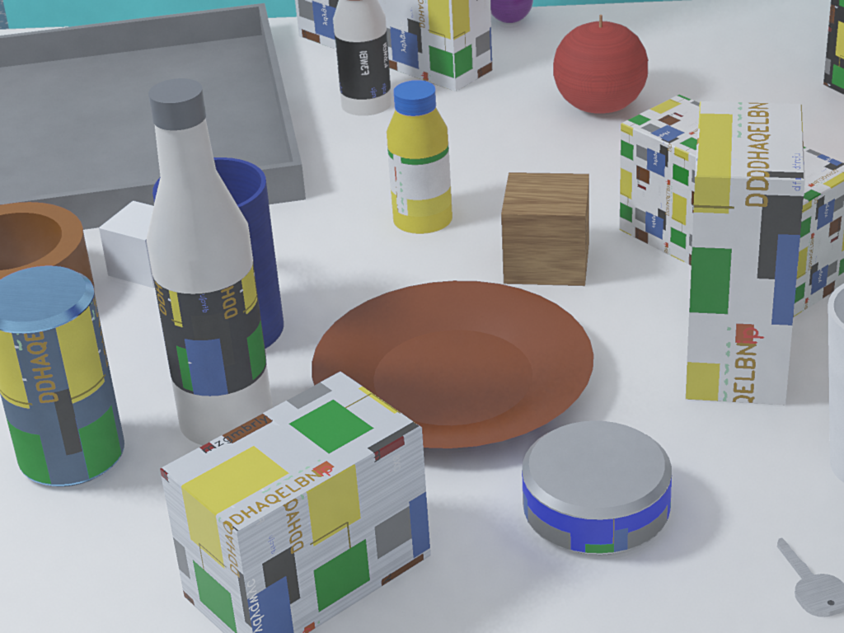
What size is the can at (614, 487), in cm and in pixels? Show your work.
True span ≈ 8.3 cm
Opposite edges: (522, 487), (671, 487)
Span in pixels = 671 - 522 = 149 px
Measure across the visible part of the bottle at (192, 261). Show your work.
True span ≈ 5.8 cm
Opposite edges: (152, 268), (251, 251)
Span in pixels = sqrt((251 - 152)^2 + (268 - 251)^2) = 100 px
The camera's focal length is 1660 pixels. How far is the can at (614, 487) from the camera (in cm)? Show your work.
Distance from the camera = focal length * true span / span in pixels = 1660 * 8.3 / 149 = 92.5 cm
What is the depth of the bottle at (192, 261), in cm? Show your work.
Distance from the camera = focal length * true span / span in pixels = 1660 * 5.8 / 100 = 96.3 cm
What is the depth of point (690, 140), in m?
1.134
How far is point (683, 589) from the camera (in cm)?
90.6
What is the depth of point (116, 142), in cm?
136.0
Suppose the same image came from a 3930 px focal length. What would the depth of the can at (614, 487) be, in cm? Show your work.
Distance from the camera = focal length * true span / span in pixels = 3930 * 8.3 / 149 = 218.9 cm
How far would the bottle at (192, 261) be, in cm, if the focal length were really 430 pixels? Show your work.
Distance from the camera = focal length * true span / span in pixels = 430 * 5.8 / 100 = 24.9 cm
